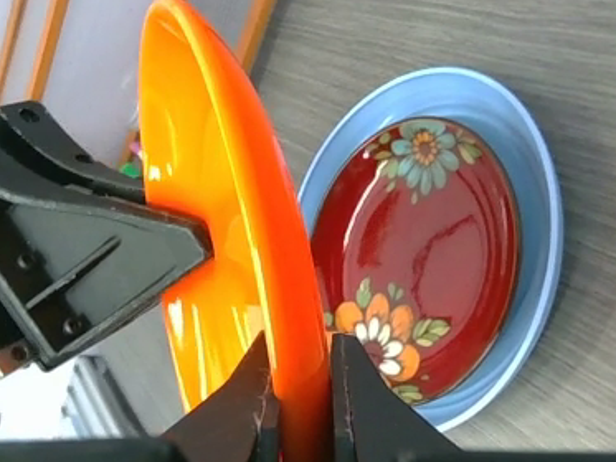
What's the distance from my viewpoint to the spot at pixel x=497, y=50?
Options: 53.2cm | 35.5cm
35.5cm
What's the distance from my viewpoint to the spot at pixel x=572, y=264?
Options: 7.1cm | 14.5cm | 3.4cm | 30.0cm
30.0cm
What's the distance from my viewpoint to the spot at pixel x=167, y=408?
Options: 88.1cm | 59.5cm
59.5cm
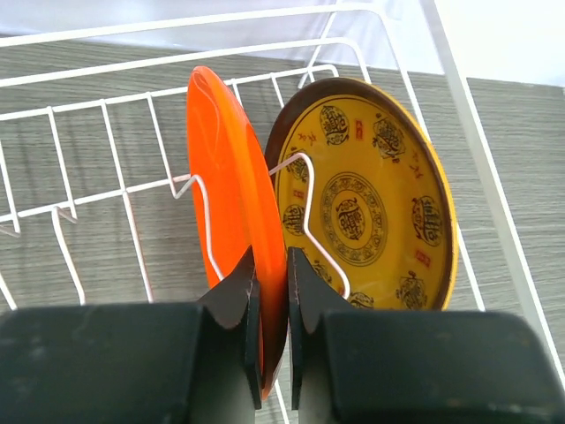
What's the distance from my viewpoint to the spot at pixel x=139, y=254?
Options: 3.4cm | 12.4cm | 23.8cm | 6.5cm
23.8cm
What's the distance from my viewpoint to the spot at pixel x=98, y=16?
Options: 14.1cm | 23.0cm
23.0cm
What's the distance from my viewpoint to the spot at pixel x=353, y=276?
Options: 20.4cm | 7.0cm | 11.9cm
20.4cm
